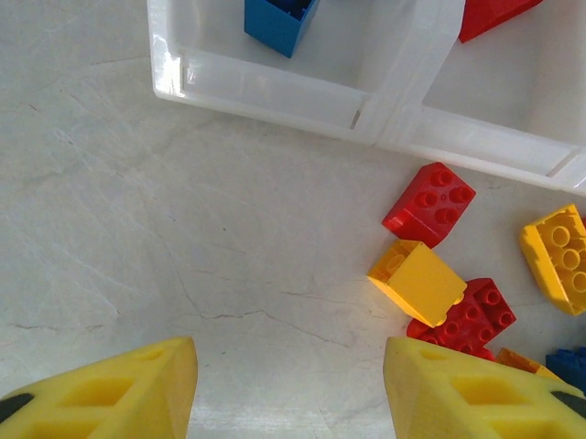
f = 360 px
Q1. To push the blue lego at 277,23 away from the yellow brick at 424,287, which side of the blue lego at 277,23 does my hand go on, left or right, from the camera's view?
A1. Right.

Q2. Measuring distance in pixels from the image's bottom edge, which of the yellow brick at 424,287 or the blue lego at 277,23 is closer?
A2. The yellow brick.

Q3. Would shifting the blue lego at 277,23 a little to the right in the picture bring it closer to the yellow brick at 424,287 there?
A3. Yes.

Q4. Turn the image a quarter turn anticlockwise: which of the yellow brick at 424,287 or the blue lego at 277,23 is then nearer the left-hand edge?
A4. The blue lego.

